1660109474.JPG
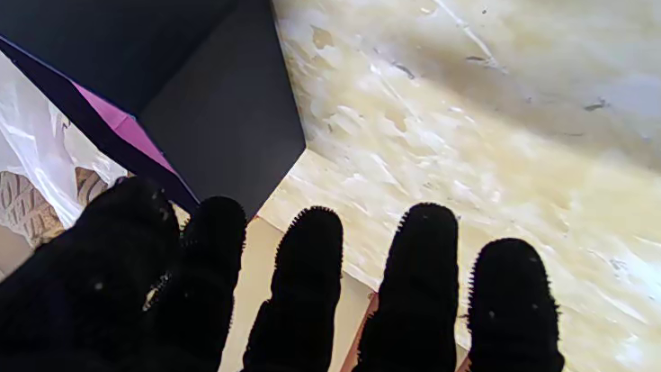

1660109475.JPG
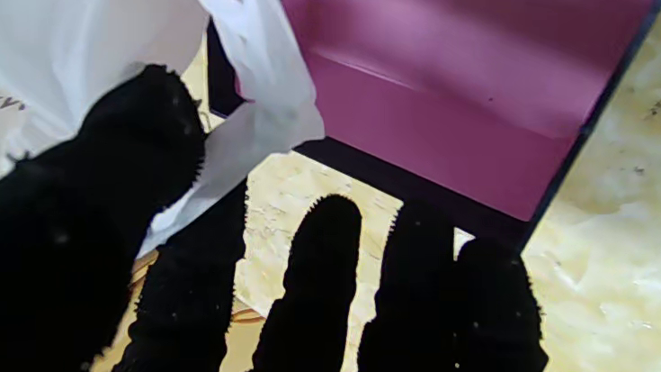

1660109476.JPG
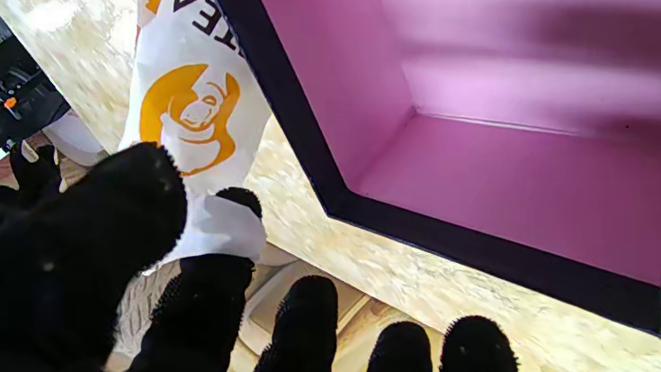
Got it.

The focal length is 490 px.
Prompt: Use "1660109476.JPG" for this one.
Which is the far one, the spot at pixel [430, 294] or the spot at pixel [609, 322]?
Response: The spot at pixel [430, 294].

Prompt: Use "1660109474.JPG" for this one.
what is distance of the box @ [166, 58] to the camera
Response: Roughly 177 millimeters.

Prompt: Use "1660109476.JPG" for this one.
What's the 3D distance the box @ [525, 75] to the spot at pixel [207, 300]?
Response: Roughly 161 millimeters.

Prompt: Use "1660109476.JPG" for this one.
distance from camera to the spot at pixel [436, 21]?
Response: Roughly 222 millimeters.

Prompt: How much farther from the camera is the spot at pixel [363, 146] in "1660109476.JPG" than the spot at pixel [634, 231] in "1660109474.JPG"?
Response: 46 millimeters.

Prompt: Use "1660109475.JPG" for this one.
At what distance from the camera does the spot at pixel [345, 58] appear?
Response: Roughly 246 millimeters.

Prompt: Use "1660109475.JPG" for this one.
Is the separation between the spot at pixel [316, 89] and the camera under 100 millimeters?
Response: No.

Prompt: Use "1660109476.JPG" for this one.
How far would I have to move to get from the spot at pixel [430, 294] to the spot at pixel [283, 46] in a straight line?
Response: Roughly 260 millimeters.

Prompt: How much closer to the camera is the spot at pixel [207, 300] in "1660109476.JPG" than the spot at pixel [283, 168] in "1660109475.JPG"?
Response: 196 millimeters.

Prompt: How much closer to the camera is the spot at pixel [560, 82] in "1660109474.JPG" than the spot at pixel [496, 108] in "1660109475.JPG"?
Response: 66 millimeters.

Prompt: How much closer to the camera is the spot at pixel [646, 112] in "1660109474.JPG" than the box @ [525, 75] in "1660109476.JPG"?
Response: 65 millimeters.

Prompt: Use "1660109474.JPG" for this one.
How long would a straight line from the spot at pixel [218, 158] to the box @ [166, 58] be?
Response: Roughly 57 millimeters.

